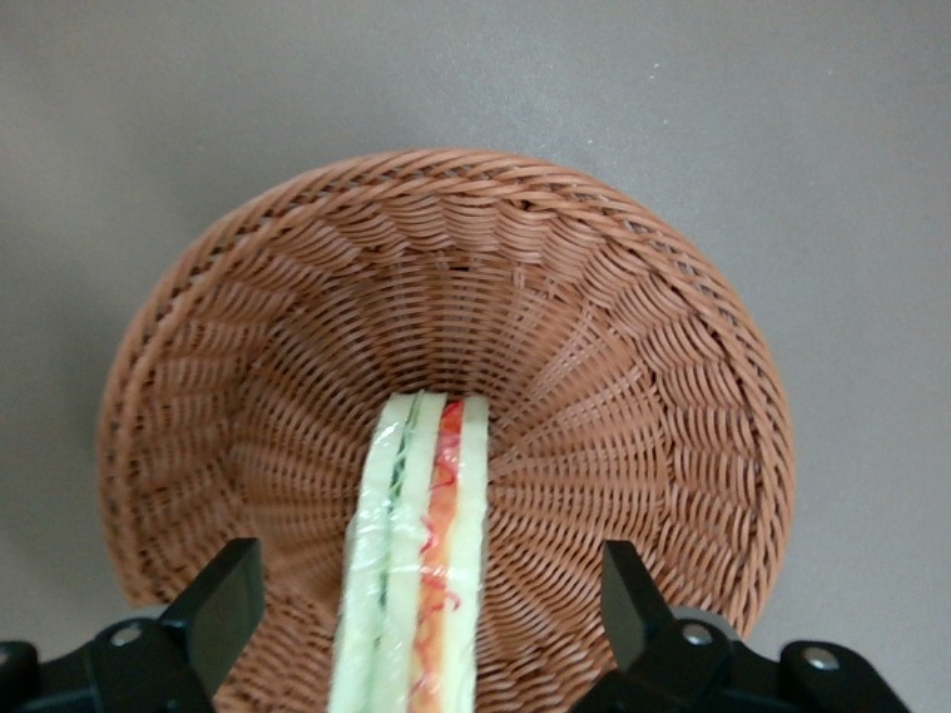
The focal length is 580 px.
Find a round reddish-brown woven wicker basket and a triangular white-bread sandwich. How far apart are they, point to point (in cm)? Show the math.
Round reddish-brown woven wicker basket: at (507, 278), depth ≈ 26.3 cm
Triangular white-bread sandwich: at (404, 645), depth ≈ 20.3 cm
Gap across the image ≈ 14.4 cm
Depth gap = 26.3 − 20.3 = 6.0 cm
Total distance = √(gap across the image² + depth gap²) = √(14.4² + 6.0²) = 15.6 cm
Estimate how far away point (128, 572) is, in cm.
25.0
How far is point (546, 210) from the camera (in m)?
0.22
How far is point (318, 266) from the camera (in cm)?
25.2
